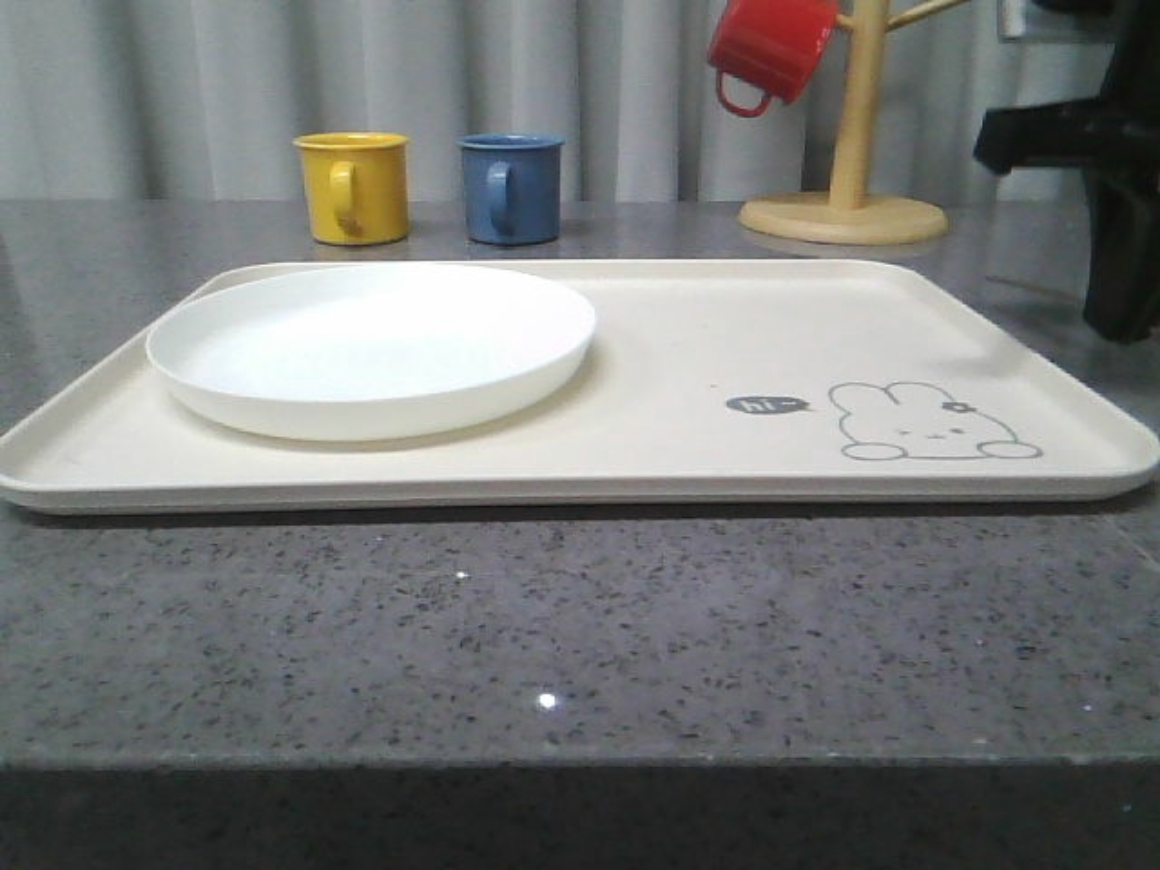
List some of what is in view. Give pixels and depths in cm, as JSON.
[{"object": "white round plate", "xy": [227, 350], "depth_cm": 40.3}, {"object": "grey curtain", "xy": [104, 102], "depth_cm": 74.7}, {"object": "wooden mug tree stand", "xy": [847, 212], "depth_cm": 66.5}, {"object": "blue enamel mug", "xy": [510, 176], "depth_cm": 58.7}, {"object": "cream rabbit serving tray", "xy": [988, 408], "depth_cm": 34.6}, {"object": "red enamel mug", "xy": [773, 46], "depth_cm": 60.9}]
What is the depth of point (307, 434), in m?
0.304
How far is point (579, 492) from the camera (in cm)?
26.7
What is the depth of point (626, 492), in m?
0.267
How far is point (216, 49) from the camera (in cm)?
72.2
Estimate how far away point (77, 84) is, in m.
0.738
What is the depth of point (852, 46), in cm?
62.9
